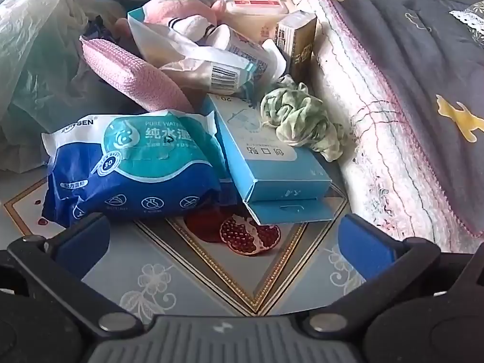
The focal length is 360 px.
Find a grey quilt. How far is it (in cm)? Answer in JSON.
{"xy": [434, 71], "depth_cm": 39.2}
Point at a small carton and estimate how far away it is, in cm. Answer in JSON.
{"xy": [296, 37], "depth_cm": 35.6}
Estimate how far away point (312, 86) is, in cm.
39.5
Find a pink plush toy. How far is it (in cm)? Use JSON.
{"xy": [179, 11], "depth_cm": 36.8}
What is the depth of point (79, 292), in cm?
6.3
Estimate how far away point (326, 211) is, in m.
0.263
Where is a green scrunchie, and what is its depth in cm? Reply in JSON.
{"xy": [299, 118], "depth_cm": 27.0}
